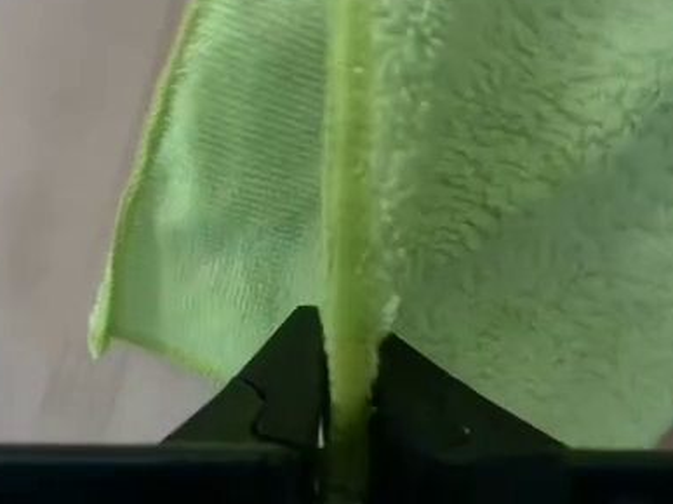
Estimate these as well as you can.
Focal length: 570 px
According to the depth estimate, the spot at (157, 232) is 6 in from the camera.
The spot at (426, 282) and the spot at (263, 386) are 3 in apart.
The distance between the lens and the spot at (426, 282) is 5 in.
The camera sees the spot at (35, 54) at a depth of 5 in.
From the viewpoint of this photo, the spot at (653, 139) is 5 in away.
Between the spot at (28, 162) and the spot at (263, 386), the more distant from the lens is the spot at (28, 162).
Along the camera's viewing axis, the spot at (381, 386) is 3 in out.
